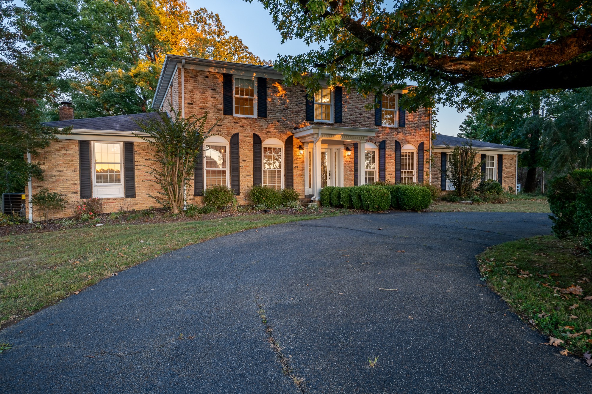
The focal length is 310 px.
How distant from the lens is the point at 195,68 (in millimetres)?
12367

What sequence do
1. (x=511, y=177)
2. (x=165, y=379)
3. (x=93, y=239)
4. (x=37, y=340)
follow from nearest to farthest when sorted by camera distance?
(x=165, y=379) → (x=37, y=340) → (x=93, y=239) → (x=511, y=177)

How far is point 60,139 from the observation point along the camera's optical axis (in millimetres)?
11367

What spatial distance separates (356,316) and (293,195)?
10.4 m

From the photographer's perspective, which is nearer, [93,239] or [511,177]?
[93,239]

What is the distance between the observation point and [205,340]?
9.44 feet

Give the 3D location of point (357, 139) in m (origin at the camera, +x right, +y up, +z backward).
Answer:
(2.79, 2.63, -14.10)

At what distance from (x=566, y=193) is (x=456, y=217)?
5929 millimetres

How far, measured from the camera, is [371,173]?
16.3 meters

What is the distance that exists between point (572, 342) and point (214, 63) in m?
13.1

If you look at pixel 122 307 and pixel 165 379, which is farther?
pixel 122 307

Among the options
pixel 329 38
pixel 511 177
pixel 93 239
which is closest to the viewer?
pixel 93 239

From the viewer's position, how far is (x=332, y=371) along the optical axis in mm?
2399

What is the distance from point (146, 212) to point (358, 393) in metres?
11.4

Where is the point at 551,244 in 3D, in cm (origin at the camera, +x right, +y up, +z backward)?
(509, -96, -621)

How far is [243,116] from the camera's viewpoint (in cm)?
1342

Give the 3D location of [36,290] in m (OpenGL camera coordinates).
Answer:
(-3.48, -1.25, -4.20)

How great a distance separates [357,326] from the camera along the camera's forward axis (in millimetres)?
3114

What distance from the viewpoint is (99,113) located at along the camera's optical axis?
73.1 feet

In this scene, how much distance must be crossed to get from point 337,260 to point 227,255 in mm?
2081

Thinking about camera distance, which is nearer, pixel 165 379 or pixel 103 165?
pixel 165 379

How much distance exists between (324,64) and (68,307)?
7.78m

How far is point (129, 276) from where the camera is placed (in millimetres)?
4827
